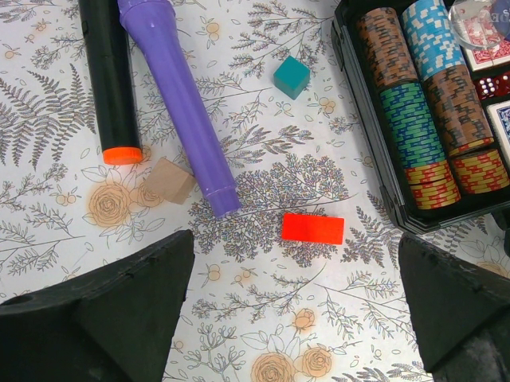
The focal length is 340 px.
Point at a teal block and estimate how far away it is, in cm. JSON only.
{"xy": [291, 76], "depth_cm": 31.5}
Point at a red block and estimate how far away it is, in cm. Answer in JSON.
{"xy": [312, 228], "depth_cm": 30.8}
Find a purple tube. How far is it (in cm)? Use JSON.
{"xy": [178, 103], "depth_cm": 30.5}
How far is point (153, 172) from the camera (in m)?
0.299
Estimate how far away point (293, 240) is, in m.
0.323
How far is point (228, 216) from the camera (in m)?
0.325
